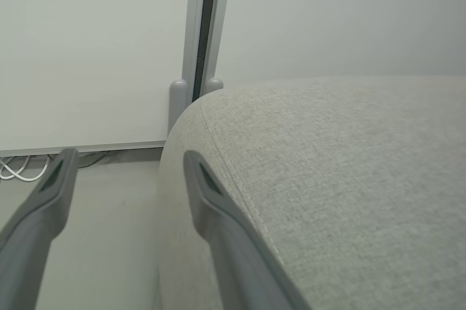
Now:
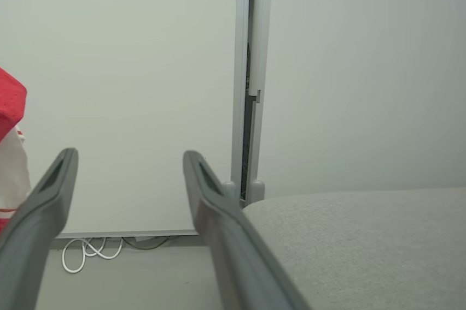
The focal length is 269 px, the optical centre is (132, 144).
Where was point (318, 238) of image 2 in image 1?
[315, 132]
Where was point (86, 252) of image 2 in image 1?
[1, 175]
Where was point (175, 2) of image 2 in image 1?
out of view
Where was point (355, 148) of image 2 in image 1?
[338, 38]
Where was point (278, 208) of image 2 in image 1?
[245, 94]
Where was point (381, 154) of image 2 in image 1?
[365, 48]
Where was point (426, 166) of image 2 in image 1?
[409, 67]
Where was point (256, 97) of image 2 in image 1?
out of view
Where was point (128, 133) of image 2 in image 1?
[34, 3]
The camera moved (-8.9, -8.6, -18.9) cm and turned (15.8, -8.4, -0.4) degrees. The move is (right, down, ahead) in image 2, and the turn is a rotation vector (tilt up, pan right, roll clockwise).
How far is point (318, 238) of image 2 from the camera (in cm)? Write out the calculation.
Same point in image 1: (315, 132)
Lens distortion: small
Without the rotation = (315, 132) rotated by (-15.8, 8.4, 0.4) degrees = (386, 212)
Parallax in x = 386 - 318 = 68 px
Pixels from centre = 386 - 132 = 254 px
Depth = (focal length * move right - pixels from centre * move ahead) / parallax = (269 * (-8.9) - 254 * (-18.9)) / 68 = (-2394.1 - (-4800.6)) / 68 = 2406.5 / 68 = 35.4 cm
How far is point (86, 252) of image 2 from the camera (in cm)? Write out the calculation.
Same point in image 1: (1, 175)
Lens distortion: small
Without the rotation = (1, 175) rotated by (-15.8, 8.4, 0.4) degrees = (39, 250)
Parallax in x = 39 - 86 = -47 px
Pixels from centre = 39 - 132 = -93 px
Depth = (focal length * move right - pixels from centre * move ahead) / parallax = (269 * (-8.9) - (-93) * (-18.9)) / (-47) = (-2394.1 - 1757.7) / (-47) = -4151.8 / (-47) = 88.3 cm
